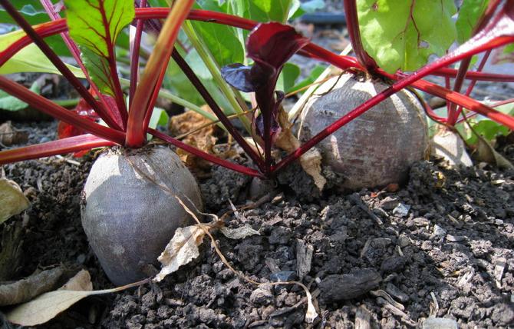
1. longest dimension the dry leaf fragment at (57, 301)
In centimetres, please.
8.4 centimetres
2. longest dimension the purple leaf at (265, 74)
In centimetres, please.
8.5 centimetres
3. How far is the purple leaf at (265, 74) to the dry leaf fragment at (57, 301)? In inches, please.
7.1 inches
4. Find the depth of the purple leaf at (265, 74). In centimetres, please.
39.8 centimetres
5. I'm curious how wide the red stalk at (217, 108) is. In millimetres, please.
5 millimetres
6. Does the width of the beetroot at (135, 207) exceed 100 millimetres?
no
